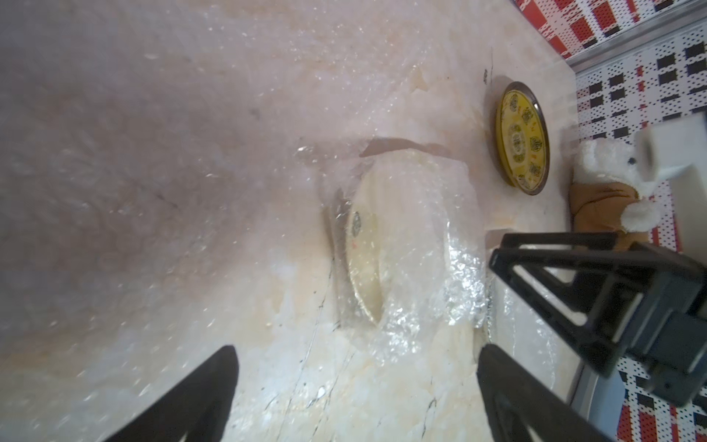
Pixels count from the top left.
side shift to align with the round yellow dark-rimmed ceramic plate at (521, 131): 25.0cm to the right
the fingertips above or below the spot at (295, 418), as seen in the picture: above
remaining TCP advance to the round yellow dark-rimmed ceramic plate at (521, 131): 32.8cm
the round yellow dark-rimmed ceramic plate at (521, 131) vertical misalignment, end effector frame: 2.9cm up
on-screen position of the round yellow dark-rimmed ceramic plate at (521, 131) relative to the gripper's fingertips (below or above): above
